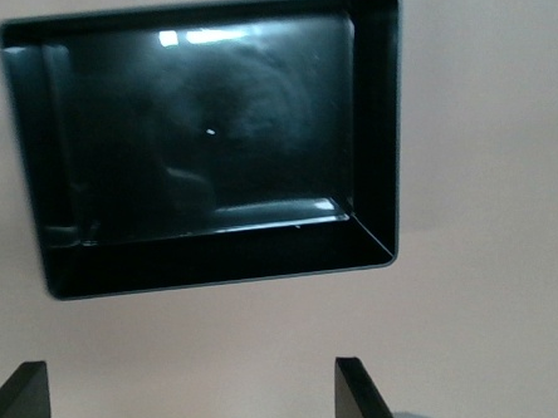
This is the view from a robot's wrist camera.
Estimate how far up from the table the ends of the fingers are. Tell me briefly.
To bring its tips level with the table, the hand must descend 354 millimetres.
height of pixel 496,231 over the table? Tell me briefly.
Pixel 496,231 is 0 millimetres above the table.
